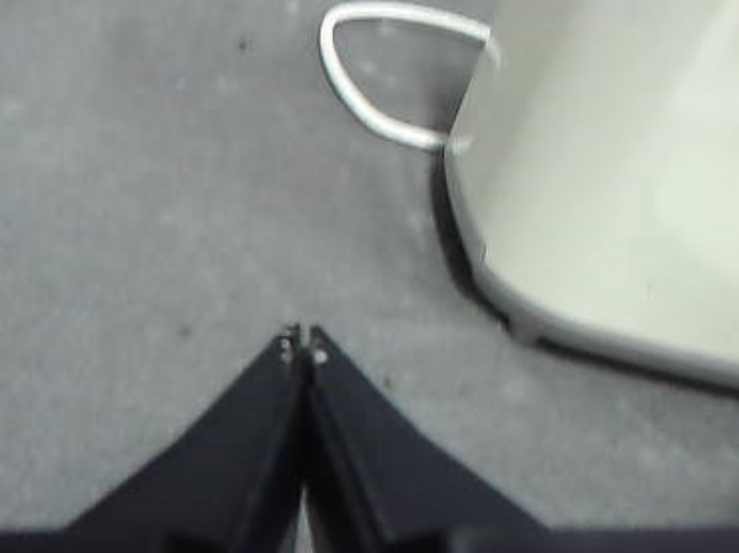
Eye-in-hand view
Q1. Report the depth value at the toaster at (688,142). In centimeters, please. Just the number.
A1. 28.9

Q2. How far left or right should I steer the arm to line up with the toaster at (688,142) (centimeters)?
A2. right: 12.3

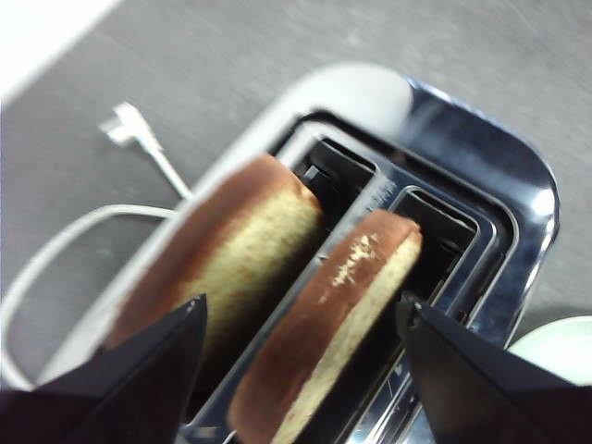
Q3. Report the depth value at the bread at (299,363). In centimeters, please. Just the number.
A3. 13.2

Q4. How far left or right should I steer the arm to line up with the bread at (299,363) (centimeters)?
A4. left: 0.1

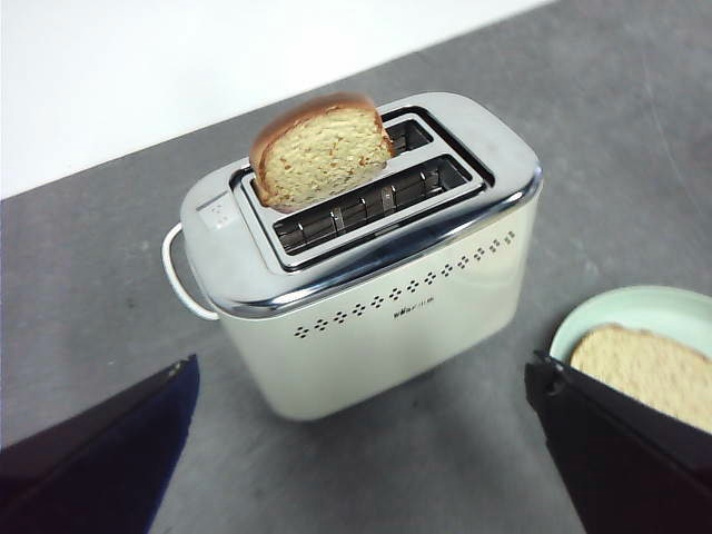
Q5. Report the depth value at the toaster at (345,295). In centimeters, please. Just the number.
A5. 32.0

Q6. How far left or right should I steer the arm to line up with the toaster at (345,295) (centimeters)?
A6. left: 1.2

